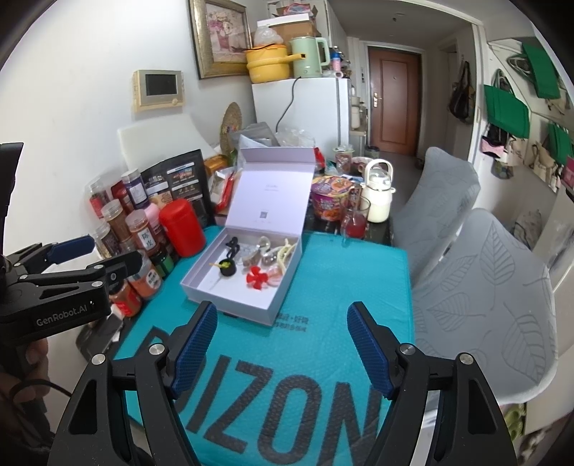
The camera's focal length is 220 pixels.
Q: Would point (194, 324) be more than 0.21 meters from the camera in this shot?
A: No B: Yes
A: A: No
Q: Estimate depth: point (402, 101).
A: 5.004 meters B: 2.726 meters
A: B: 2.726 meters
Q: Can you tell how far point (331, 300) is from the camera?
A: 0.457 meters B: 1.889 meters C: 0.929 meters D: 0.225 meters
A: A: 0.457 meters
